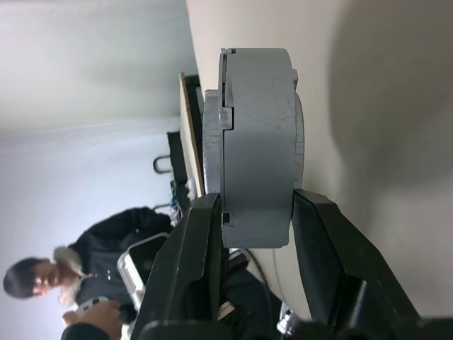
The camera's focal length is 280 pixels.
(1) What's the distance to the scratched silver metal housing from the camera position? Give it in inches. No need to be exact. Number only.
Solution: 4
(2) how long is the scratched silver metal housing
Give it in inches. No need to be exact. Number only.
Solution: 3
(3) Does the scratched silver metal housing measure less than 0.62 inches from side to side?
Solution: No
